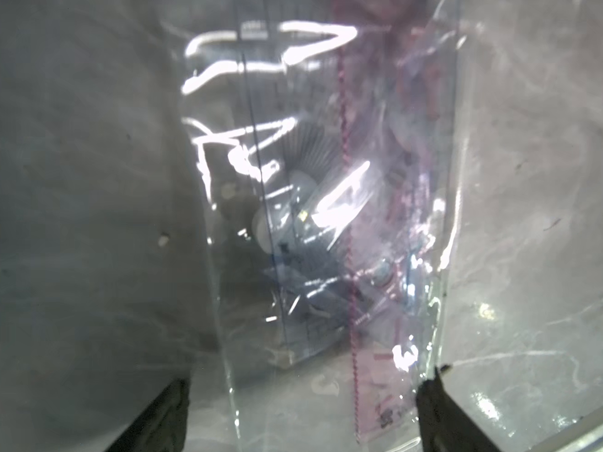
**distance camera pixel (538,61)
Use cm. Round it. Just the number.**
10

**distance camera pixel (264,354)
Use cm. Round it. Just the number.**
10

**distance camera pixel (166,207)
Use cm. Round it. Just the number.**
8

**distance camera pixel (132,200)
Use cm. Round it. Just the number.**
8

